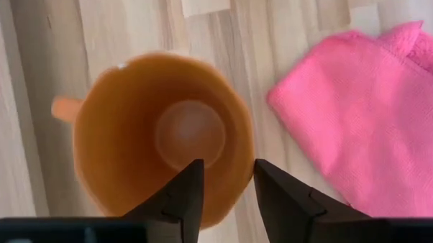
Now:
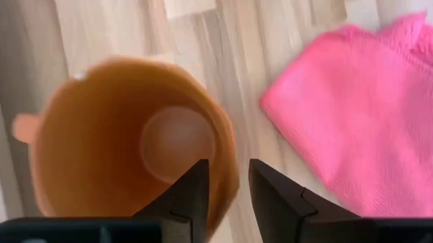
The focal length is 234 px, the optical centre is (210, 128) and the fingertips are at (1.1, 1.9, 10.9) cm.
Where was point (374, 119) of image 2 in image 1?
[371, 117]
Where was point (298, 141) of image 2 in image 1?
[300, 135]
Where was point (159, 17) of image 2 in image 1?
[176, 15]
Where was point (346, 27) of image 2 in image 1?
[349, 32]
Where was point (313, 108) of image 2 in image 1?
[316, 105]
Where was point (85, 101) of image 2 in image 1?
[117, 88]
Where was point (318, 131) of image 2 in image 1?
[319, 126]
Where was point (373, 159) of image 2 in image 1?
[369, 153]
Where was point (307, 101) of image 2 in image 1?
[311, 98]
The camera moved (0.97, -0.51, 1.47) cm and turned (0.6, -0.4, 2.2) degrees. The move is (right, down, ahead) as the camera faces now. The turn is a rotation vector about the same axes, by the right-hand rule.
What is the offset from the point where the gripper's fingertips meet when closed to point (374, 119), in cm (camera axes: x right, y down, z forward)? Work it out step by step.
Match in image 1: (371, 117)
Lens distortion: small
With the camera's turn undone = (371, 117) rotated by (-0.6, 0.4, -2.2) degrees = (373, 113)
Disparity in y = 113 - 119 = -6 px, too small to triangulate
Depth by eye ~ 16.0 cm
Right of the camera ~ 11.4 cm
Down from the camera ~ -0.6 cm
From the fingertips = (right, down, depth) - fingertips = (11.4, -0.6, 16.0) - (1.1, 1.9, 10.9) = (10.3, -2.5, 5.1) cm
Would the fingertips close on that exact spot? no
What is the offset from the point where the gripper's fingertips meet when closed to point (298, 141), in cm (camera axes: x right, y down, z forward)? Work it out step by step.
Match in image 1: (300, 135)
Lens distortion: small
With the camera's turn undone = (300, 135) rotated by (-0.6, 0.4, -2.2) degrees = (302, 134)
Disparity in y = 134 - 141 = -7 px, too small to triangulate
Depth by eye ~ 17.3 cm
Right of the camera = (x - centre x) * depth / focal length = (298 - 210) * 17.3 / 234 = 6.5 cm
Down from the camera = (y - centre y) * depth / focal length = (141 - 128) * 17.3 / 234 = 1.0 cm
From the fingertips = (right, down, depth) - fingertips = (6.5, 1.0, 17.3) - (1.1, 1.9, 10.9) = (5.4, -0.9, 6.4) cm
Would the fingertips close on that exact spot? no
